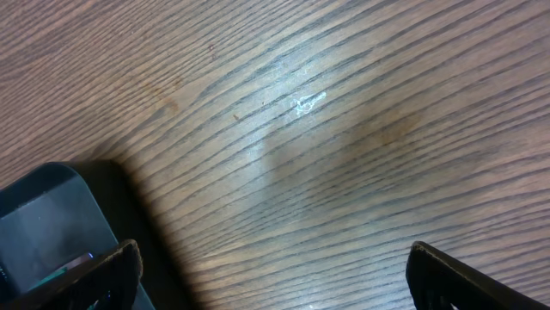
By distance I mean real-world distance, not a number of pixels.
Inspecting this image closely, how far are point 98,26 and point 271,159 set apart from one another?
0.163m

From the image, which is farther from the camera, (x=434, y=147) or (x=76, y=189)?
(x=76, y=189)

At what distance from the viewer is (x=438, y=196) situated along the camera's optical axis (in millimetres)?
181

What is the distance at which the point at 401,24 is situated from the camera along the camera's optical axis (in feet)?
0.547

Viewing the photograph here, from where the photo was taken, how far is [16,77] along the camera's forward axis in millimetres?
228

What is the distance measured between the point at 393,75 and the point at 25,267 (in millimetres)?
358

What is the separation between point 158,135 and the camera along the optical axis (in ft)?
0.697

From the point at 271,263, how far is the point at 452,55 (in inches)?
7.29

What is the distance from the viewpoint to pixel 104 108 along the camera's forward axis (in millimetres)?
217

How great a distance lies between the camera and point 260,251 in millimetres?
214

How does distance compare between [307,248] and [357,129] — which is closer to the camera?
[357,129]

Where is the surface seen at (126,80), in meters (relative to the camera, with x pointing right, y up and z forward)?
(-0.110, 0.055, 0.209)

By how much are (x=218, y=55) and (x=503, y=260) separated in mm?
233

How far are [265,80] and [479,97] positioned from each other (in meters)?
0.132

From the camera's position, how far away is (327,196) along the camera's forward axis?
196 millimetres

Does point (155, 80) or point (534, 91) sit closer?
point (534, 91)

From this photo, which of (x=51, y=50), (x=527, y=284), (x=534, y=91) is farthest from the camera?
(x=51, y=50)

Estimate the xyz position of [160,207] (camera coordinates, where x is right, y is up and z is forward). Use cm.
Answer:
(-9.1, -4.3, 22.4)

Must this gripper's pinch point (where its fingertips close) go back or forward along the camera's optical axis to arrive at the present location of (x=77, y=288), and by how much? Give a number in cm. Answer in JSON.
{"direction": "back", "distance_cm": 2.9}

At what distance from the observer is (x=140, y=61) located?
0.670ft

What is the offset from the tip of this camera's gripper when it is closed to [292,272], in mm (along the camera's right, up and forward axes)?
(16, -56, 117)

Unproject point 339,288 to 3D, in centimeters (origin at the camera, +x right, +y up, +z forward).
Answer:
(5.0, -10.0, 20.7)

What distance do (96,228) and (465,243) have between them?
28.4 centimetres

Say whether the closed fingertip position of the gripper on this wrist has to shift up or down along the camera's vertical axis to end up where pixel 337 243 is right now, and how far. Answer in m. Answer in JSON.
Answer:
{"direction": "down", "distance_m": 0.030}

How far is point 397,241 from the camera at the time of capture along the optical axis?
19.2 centimetres

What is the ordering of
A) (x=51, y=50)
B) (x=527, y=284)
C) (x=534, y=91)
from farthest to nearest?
1. (x=51, y=50)
2. (x=527, y=284)
3. (x=534, y=91)

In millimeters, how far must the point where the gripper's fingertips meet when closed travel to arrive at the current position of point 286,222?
112
